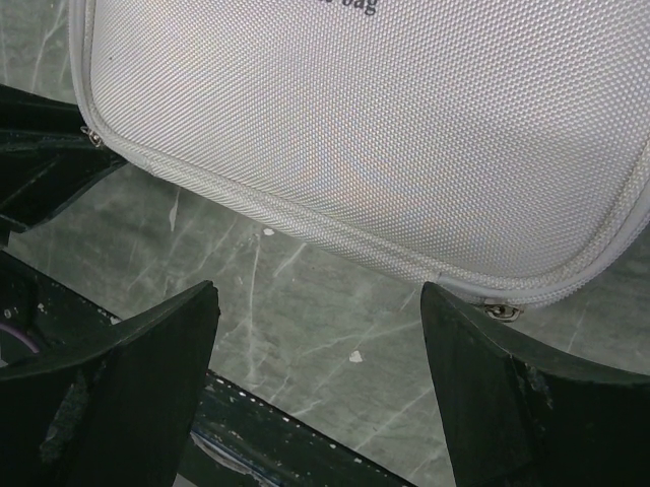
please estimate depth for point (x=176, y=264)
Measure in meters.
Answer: 0.324m.
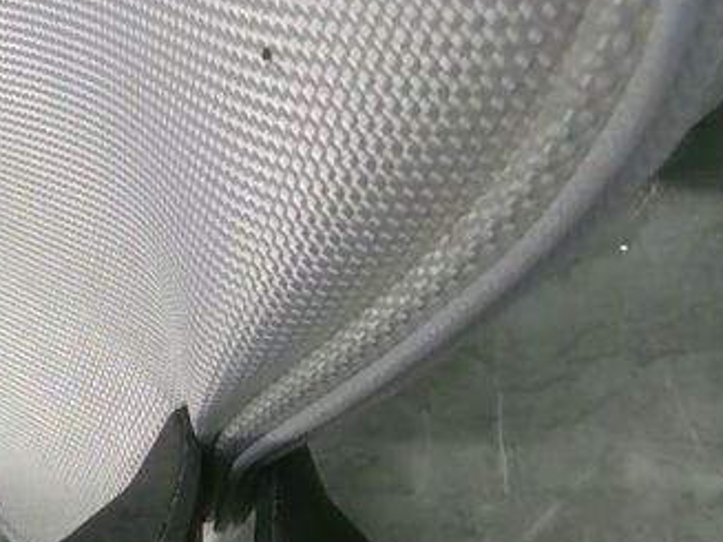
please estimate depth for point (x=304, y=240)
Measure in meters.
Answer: 0.108m.
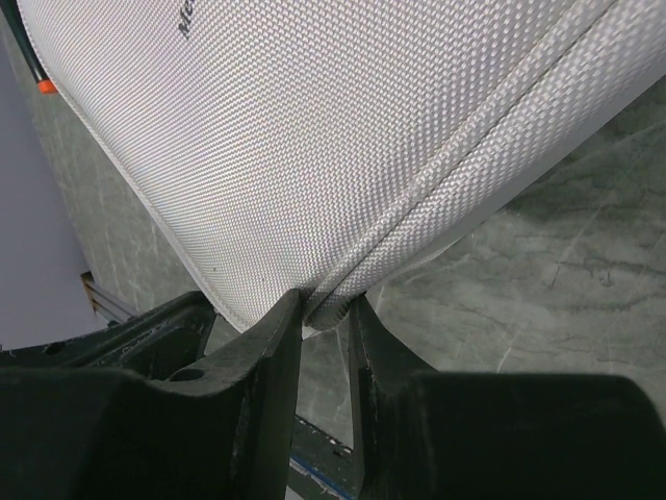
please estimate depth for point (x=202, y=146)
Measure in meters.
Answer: 0.139m.
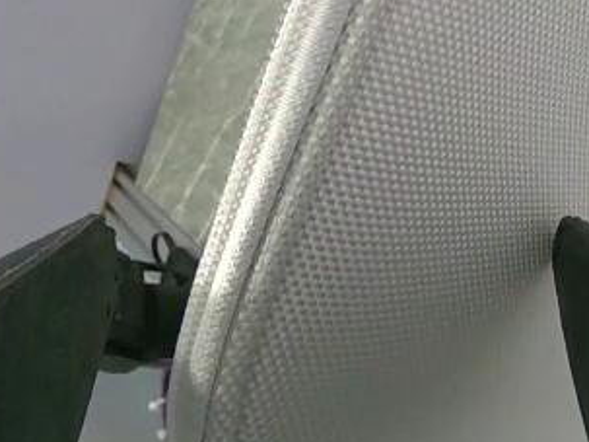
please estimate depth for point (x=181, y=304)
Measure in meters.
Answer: 0.659m.
